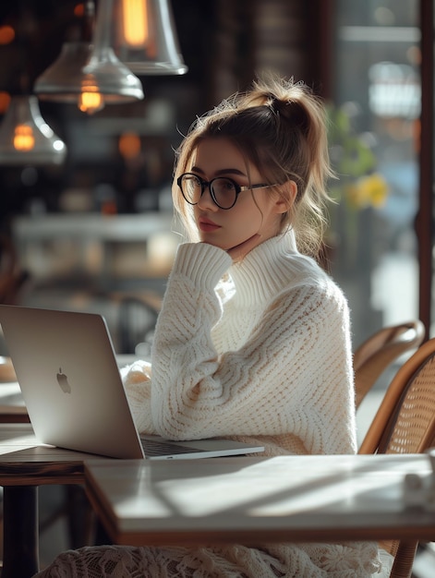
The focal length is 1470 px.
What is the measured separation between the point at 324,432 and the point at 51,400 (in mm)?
438

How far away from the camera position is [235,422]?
231 centimetres

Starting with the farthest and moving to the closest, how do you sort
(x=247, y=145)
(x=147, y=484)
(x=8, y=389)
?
(x=8, y=389) > (x=247, y=145) > (x=147, y=484)

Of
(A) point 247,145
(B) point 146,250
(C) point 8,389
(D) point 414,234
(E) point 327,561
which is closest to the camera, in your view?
(E) point 327,561

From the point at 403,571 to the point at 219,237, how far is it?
2.19 ft

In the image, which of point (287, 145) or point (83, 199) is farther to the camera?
point (83, 199)

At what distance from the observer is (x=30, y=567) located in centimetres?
246

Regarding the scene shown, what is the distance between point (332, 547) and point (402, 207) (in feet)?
16.4

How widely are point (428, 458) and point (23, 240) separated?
1026cm

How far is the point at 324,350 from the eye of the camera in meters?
2.35

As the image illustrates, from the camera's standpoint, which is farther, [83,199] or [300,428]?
[83,199]

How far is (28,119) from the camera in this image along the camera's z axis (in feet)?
15.9

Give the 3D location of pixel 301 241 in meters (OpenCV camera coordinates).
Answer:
(0.17, -0.10, 2.94)

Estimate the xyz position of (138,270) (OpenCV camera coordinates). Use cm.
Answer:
(-67, -16, 1238)

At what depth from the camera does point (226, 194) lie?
251 cm

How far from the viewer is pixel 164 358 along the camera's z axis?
235 cm

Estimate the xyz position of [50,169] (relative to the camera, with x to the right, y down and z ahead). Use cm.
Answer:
(-147, -105, 1289)

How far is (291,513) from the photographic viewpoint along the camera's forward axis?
63.6 inches

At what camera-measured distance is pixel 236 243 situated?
2.55m

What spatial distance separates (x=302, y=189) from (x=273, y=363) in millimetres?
494

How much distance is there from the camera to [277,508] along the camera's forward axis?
1.64 metres

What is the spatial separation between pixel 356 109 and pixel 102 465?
6242 millimetres

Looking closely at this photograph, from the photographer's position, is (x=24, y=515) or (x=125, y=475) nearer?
(x=125, y=475)
